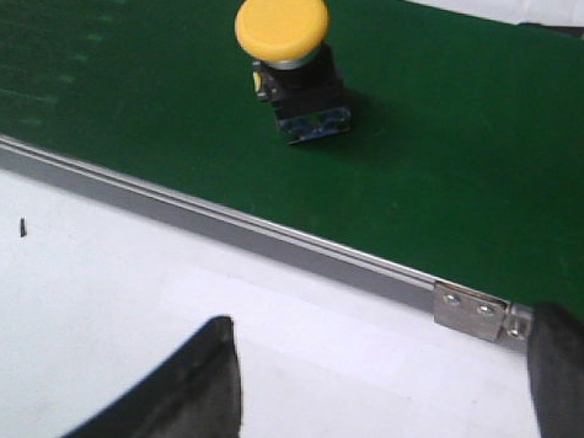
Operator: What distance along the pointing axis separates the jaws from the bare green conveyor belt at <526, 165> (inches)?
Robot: 7 in
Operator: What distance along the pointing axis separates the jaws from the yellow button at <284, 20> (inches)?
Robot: 6 in
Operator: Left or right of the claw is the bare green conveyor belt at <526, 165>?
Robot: right
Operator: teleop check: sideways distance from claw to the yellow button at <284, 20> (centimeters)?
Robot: left by 4 cm
